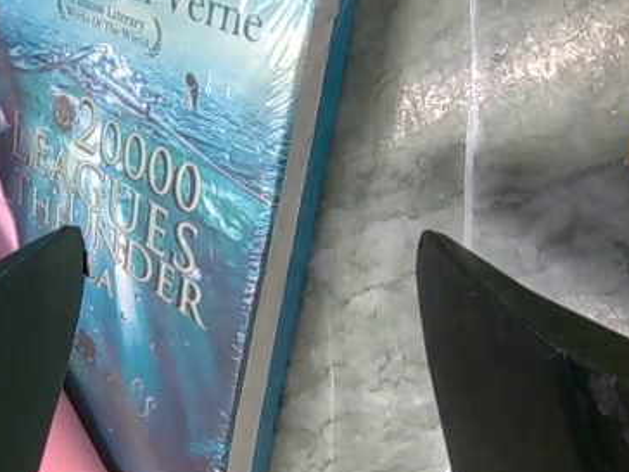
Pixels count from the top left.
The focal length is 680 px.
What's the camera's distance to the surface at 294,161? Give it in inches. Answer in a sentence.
The surface at 294,161 lies at roughly 6.8 in from the camera.

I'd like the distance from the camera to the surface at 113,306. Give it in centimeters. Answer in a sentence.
The depth of the surface at 113,306 is 23.2 cm.

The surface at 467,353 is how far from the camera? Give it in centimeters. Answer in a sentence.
The range from the camera to the surface at 467,353 is 11.3 cm.

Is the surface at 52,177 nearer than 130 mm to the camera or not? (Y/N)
N.

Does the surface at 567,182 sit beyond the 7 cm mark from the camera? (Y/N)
Y.

